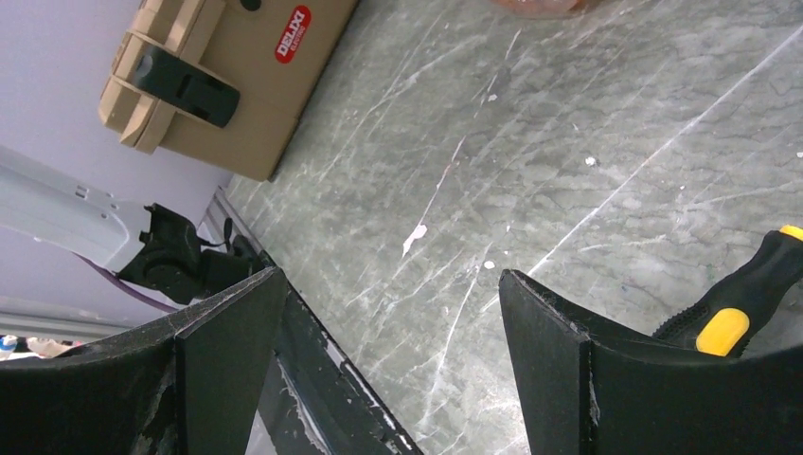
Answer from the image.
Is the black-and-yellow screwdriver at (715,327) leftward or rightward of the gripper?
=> Right
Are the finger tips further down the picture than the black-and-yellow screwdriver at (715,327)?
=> No
